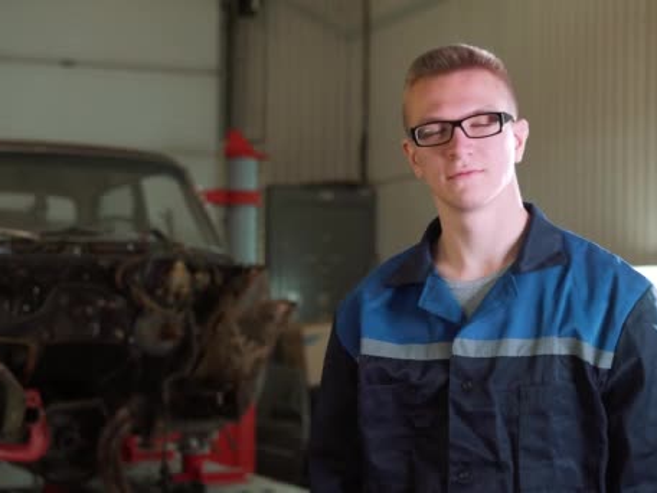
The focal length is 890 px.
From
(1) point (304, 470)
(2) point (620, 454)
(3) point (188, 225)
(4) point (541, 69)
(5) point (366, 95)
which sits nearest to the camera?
(2) point (620, 454)

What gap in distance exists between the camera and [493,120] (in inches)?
56.6

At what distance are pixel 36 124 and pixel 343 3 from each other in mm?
3058

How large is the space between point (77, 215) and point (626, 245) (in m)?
2.54

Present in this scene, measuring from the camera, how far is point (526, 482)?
133 cm

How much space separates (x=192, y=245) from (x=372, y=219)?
10.6ft

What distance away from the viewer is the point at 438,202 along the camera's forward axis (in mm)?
1515

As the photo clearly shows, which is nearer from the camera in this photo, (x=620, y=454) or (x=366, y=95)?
(x=620, y=454)

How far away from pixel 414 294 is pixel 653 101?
7.13 ft

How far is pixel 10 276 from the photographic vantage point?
344 centimetres

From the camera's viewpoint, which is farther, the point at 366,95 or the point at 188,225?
the point at 366,95

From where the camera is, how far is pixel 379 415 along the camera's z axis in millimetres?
1454

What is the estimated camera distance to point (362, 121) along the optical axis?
7.60 meters

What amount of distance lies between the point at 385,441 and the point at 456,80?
1.97ft

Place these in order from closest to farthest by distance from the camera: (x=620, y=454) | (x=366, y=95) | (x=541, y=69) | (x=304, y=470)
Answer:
1. (x=620, y=454)
2. (x=541, y=69)
3. (x=304, y=470)
4. (x=366, y=95)

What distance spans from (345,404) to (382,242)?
18.7 ft

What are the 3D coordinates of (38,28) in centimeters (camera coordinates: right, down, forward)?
(-273, -205, 838)

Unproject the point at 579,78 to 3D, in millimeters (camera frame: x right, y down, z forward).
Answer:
(1012, -675, 3545)

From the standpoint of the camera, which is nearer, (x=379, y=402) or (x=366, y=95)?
(x=379, y=402)

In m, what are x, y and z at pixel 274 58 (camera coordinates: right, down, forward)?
(-0.55, -1.92, 9.06)

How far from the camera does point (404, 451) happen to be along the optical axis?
1.43 metres

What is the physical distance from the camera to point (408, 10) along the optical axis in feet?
17.0

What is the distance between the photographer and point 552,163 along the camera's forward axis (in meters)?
3.19
